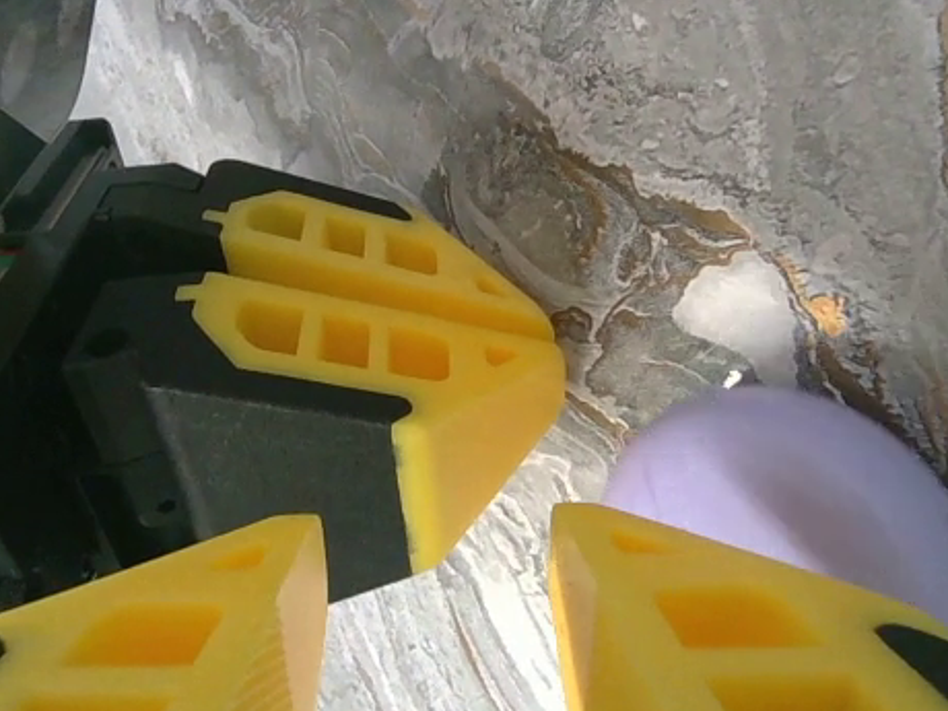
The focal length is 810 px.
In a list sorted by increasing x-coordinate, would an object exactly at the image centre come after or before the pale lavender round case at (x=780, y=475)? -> before
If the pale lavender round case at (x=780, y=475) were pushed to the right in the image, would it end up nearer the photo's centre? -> no
